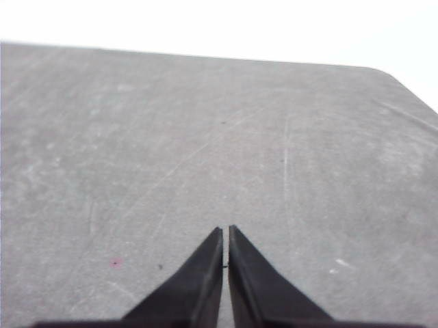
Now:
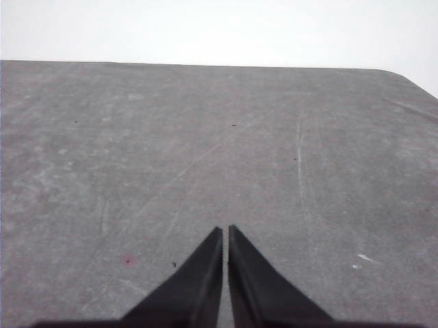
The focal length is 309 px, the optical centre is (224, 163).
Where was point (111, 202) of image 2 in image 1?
[100, 201]
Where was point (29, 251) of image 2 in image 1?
[18, 251]
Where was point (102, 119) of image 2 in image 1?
[91, 112]
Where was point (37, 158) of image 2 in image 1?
[24, 152]
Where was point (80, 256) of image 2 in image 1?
[68, 257]
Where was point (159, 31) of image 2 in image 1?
[151, 18]
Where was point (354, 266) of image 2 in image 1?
[331, 270]
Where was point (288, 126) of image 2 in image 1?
[276, 125]
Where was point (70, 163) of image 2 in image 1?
[58, 159]
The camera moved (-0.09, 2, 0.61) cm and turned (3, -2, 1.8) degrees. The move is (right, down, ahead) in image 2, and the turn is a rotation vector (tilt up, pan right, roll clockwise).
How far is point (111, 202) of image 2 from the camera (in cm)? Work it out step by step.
Match in image 1: (100, 201)
Lens distortion: small
With the camera's turn undone = (100, 201) rotated by (-3, 2, -1.8) degrees = (113, 221)
Disparity in y = 221 − 202 = 19 px
Pixels from centre = 221 − 163 = 58 px
Depth = (focal length × move down − pixels from centre × move ahead) ÷ disparity = (309 × 2 − 58 × 0.61) ÷ 19 = (618 − 35.38) ÷ 19 = 582.62 ÷ 19 = 30.7 cm
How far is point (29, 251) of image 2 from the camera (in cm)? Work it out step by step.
Match in image 1: (18, 251)
Lens distortion: small
With the camera's turn undone = (18, 251) rotated by (-3, 2, -1.8) degrees = (33, 273)
Disparity in y = 273 − 251 = 22 px
Pixels from centre = 273 − 163 = 110 px
Depth = (focal length × move down − pixels from centre × move ahead) ÷ disparity = (309 × 2 − 110 × 0.61) ÷ 22 = (618 − 67.1) ÷ 22 = 550.9 ÷ 22 = 25.0 cm
